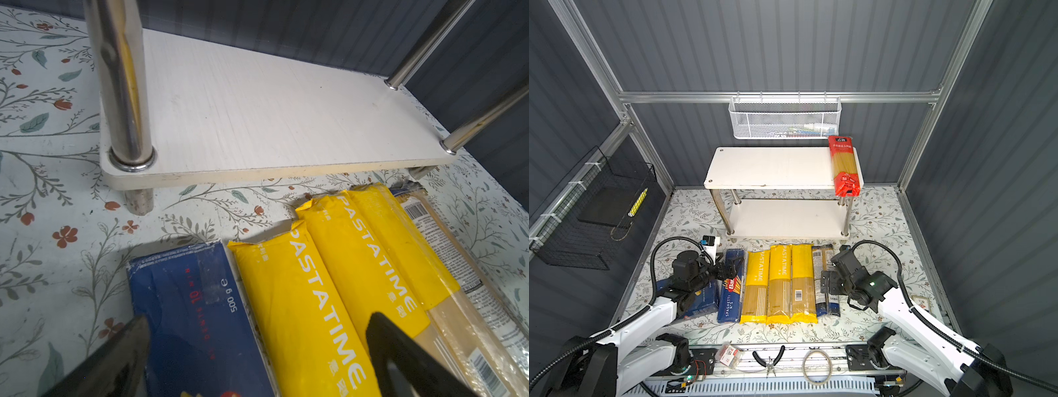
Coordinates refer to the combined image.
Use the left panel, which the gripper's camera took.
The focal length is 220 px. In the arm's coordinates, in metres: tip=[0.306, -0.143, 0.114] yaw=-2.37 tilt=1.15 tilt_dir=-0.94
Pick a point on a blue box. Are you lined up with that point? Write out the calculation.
Blue box: at (195, 309)
Spot straight below the gripper: (225, 347)
Offset right in the image ≈ -0.022 m
Offset up in the image ≈ 0.019 m
Image right, in the arm's axes = (cos(yaw), sin(yaw)) = (cos(-2.37), sin(-2.37)) = (-0.717, -0.697)
Image up, in the arm's axes = (-sin(yaw), cos(yaw)) = (0.697, -0.717)
Move = offset right × image right + offset up × image up = -0.022 × (-0.717, -0.697) + 0.019 × (0.697, -0.717) = (0.029, 0.002) m
Target = tip + move = (0.306, -0.143) + (0.029, 0.002) = (0.335, -0.141) m
Length of the move = √(0.029² + 0.002²) = 0.029 m
Lined up (within 0.02 m)? 0.029 ≥ 0.02, so no
